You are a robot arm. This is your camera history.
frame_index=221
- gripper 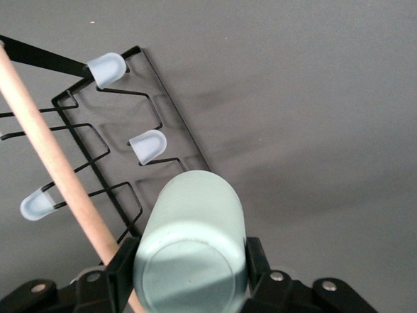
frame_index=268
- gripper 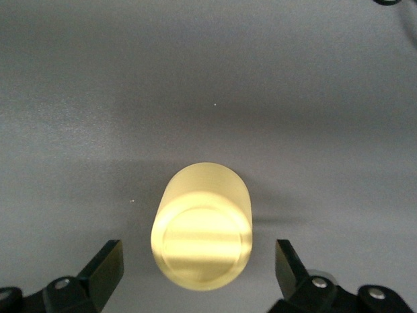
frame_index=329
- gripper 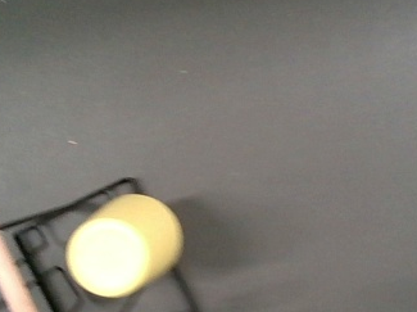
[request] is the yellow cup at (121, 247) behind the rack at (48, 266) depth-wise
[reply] no
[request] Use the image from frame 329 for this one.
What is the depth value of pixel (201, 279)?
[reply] 49.7 cm
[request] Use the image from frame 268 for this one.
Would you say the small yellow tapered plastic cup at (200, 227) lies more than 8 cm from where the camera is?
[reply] yes
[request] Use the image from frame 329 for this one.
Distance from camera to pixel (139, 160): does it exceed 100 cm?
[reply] no
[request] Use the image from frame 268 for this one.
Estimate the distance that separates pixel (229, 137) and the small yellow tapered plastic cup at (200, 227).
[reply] 10.3 cm
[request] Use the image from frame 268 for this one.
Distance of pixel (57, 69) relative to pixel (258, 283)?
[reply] 25.3 cm
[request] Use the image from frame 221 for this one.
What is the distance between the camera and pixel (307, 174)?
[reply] 35.5 cm
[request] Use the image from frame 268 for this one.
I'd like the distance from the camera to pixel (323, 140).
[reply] 22.0 cm
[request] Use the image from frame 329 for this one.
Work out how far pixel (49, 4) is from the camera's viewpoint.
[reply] 51.0 cm
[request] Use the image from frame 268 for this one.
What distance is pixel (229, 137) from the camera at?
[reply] 22.1 cm
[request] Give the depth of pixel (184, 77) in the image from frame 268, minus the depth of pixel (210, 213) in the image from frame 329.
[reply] -27.8 cm
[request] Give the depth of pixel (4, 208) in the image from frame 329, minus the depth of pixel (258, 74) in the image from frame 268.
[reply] 29.4 cm
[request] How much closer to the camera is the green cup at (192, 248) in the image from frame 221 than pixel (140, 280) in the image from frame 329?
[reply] 22.3 cm
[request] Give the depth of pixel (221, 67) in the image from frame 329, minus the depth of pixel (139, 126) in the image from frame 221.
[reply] 15.0 cm
